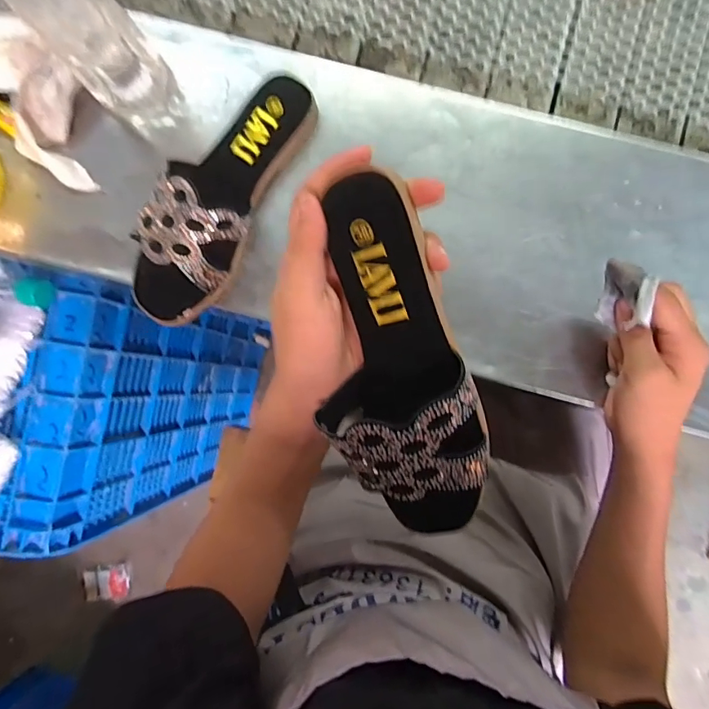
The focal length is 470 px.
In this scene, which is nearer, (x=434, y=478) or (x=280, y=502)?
(x=434, y=478)

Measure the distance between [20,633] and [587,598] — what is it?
1.486m

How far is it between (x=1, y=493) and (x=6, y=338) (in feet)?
0.566

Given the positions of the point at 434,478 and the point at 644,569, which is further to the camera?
the point at 644,569

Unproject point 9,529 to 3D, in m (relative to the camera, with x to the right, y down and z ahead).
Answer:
(-0.380, 0.196, 0.564)

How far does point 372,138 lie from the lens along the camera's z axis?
42.8 centimetres

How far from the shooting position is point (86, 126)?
46.4 cm

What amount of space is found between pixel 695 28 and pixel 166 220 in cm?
53.1

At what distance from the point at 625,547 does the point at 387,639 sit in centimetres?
23.3

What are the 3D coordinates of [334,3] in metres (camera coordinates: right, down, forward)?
(-0.016, -0.348, 0.475)

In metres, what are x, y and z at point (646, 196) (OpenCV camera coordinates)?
(0.266, -0.142, 0.402)

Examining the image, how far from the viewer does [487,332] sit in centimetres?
41.3

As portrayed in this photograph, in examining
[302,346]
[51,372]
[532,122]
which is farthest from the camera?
[51,372]

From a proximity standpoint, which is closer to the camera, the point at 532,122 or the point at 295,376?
the point at 295,376

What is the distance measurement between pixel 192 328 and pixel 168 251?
42.4cm

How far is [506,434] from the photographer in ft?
1.638

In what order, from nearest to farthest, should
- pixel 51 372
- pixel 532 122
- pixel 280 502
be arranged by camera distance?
pixel 280 502, pixel 532 122, pixel 51 372

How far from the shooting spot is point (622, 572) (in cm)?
37.4

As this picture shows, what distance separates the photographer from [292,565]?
44.6 cm

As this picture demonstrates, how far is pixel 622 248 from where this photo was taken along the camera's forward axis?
1.347ft

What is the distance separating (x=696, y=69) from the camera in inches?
16.94

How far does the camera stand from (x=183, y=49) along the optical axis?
1.485 feet

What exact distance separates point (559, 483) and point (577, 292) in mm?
212
